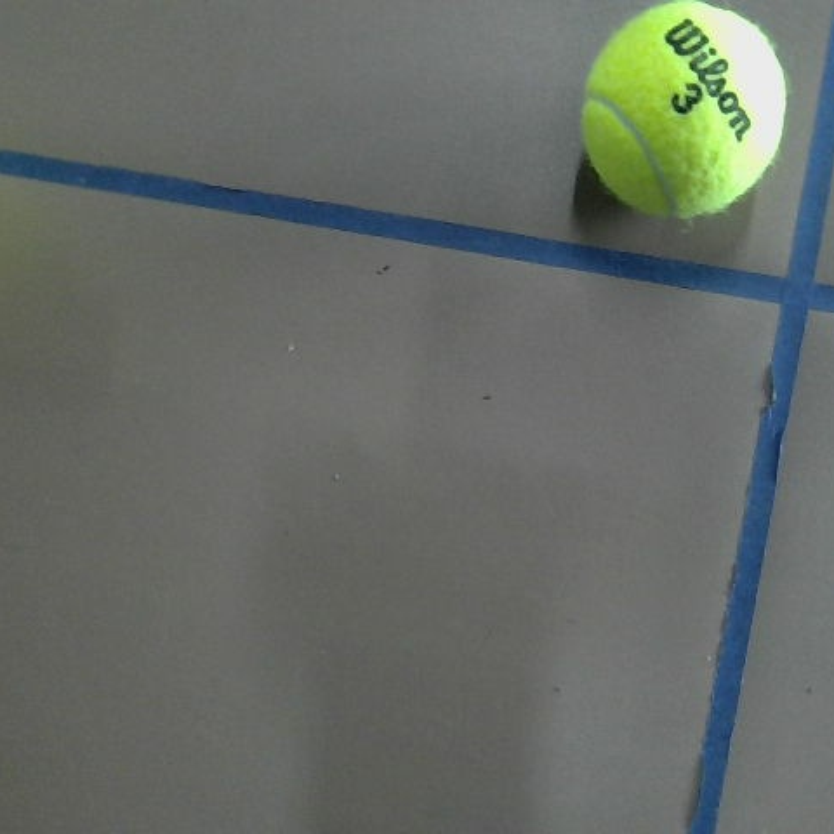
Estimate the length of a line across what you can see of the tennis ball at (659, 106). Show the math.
True size: about 6.5 cm
Opposite edges: (586, 97), (782, 121)
Size in pixels = sqrt((782 - 586)^2 + (121 - 97)^2) = 197 px
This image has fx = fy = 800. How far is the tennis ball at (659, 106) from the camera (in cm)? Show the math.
Depth = focal length * true size / size in pixels = 800 * 6.5 / 197 = 26.4 cm
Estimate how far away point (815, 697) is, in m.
0.304
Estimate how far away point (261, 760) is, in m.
0.319
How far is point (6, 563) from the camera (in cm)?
32.9
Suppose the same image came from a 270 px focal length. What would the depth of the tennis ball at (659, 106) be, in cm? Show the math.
Depth = focal length * true size / size in pixels = 270 * 6.5 / 197 = 8.9 cm
